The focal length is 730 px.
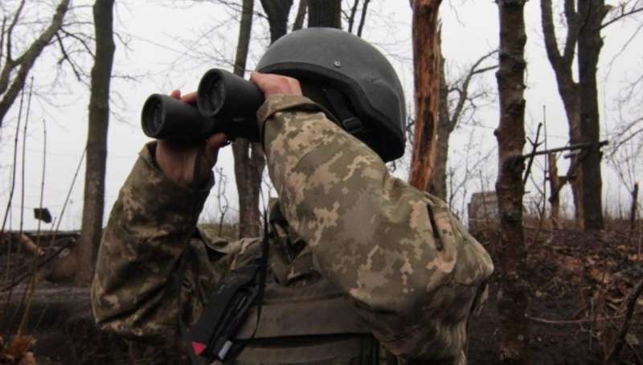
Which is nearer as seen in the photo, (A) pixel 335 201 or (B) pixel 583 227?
(A) pixel 335 201

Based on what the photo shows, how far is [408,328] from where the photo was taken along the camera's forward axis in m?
1.36

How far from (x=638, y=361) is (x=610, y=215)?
25.6 ft

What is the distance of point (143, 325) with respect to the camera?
6.27 ft

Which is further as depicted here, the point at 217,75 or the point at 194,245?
the point at 194,245

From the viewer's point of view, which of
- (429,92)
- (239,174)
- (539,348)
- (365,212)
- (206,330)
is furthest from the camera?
(239,174)

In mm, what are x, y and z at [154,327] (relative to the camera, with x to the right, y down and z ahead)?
(-440, 383, 1923)

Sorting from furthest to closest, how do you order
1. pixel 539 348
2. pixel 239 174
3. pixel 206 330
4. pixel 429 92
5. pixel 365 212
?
pixel 239 174 > pixel 429 92 > pixel 539 348 > pixel 206 330 > pixel 365 212

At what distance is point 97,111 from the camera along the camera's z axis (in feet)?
28.5

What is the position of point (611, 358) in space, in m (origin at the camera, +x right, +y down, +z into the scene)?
(1.52, 0.92, 3.82)

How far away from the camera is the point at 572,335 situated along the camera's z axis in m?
4.63

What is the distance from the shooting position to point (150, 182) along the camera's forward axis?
1.84m

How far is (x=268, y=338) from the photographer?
1766 mm

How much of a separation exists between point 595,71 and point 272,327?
9.05 m

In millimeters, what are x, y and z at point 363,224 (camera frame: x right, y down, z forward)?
(78, 78, 1350)

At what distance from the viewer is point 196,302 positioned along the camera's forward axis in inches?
80.5

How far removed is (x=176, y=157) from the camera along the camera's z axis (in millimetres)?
1849

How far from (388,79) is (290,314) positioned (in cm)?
73

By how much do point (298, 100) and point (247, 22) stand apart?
27.2 ft

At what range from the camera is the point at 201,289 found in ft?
6.80

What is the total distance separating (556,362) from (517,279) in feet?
5.32

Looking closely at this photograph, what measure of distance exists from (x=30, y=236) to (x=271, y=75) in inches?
371

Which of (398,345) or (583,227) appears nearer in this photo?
(398,345)
